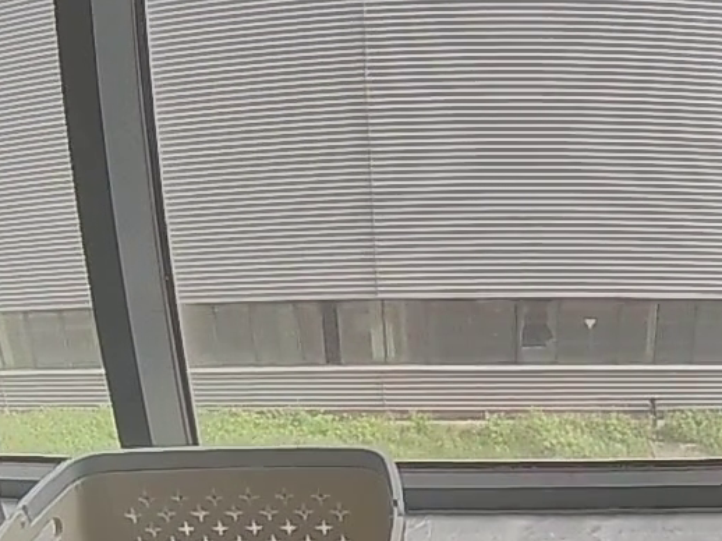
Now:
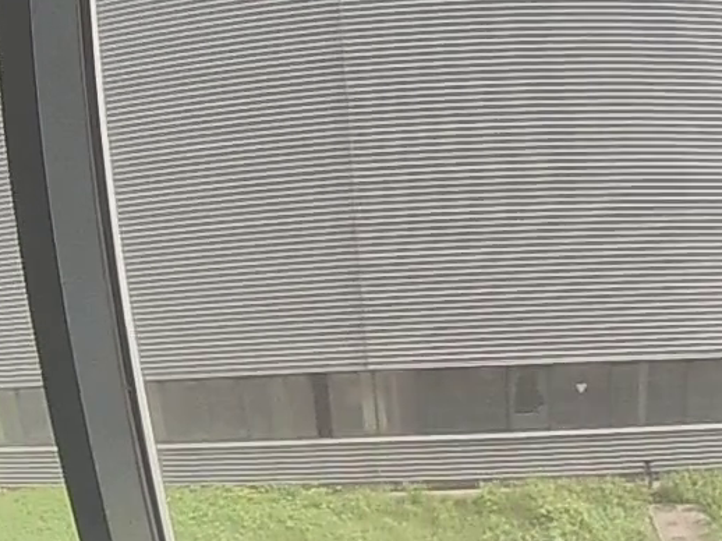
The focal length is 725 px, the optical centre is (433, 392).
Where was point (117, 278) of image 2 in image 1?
[157, 177]
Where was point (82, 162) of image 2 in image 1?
[129, 62]
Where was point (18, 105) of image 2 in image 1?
[71, 3]
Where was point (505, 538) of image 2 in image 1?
[514, 454]
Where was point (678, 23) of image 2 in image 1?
out of view
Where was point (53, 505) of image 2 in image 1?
[87, 398]
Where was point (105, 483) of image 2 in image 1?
[142, 371]
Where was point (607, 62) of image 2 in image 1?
out of view
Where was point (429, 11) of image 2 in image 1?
out of view
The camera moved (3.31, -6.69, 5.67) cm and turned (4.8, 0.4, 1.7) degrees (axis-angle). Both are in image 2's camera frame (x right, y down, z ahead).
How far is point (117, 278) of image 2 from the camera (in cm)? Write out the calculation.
Match in image 1: (157, 177)
Lens distortion: too large to triangulate
Depth ≈ 112.8 cm
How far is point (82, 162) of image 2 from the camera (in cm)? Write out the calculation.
Match in image 1: (129, 62)
Lens distortion: too large to triangulate
Depth ≈ 102.2 cm
